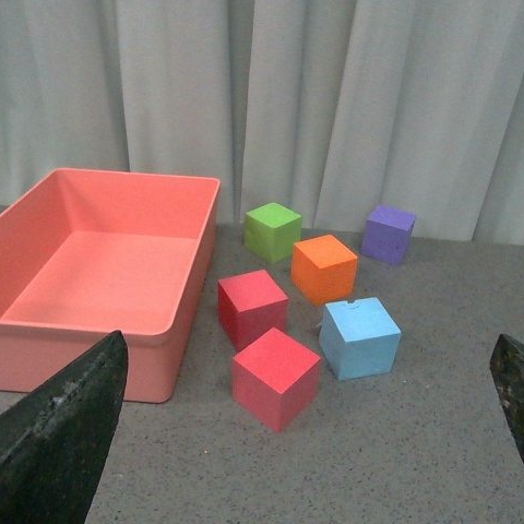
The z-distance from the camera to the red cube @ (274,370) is 38.8 cm.
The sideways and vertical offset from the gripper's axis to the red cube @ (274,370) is 0.2 cm left and 20.6 cm down.
